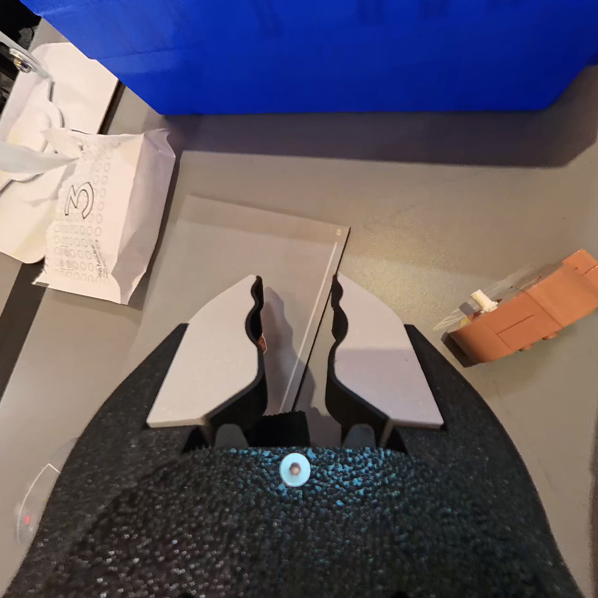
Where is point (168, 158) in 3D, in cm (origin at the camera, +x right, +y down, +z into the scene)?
(-9.7, -10.5, 18.8)

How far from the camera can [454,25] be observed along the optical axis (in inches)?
3.89

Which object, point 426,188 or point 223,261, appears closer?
point 426,188

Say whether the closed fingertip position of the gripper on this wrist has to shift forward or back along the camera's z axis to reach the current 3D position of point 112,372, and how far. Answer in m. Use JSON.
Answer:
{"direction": "forward", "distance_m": 0.045}

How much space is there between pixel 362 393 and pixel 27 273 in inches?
12.66

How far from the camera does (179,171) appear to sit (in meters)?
0.196

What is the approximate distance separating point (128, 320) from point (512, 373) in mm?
241

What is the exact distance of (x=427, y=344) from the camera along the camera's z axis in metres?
0.084

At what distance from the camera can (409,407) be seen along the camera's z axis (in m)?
0.065

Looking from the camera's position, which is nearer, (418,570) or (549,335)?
(418,570)

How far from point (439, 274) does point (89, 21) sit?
23.1 centimetres

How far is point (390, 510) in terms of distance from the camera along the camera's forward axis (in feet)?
0.144

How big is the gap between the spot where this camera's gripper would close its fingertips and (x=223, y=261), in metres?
0.061

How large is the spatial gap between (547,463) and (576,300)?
0.076m

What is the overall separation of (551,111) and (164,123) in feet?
0.848

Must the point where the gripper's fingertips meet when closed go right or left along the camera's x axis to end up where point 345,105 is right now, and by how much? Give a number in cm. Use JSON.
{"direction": "right", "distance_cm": 2.9}

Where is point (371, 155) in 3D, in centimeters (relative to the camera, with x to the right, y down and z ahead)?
(4.4, -8.7, 15.3)

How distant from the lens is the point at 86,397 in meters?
0.191

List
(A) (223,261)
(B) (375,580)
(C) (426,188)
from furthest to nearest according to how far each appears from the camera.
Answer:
1. (A) (223,261)
2. (C) (426,188)
3. (B) (375,580)

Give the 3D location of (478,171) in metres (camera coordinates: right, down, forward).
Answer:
(0.096, -0.068, 0.134)

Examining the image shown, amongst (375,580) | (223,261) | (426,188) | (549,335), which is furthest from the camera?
(223,261)

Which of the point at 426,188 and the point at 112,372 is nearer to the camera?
the point at 426,188

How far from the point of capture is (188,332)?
87 millimetres

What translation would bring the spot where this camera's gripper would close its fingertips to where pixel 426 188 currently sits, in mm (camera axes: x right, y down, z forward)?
(72, -51, -3)

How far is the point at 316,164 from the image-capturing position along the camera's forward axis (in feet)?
0.533

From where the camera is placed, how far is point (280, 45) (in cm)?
12.4

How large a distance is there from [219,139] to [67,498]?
21.2 cm
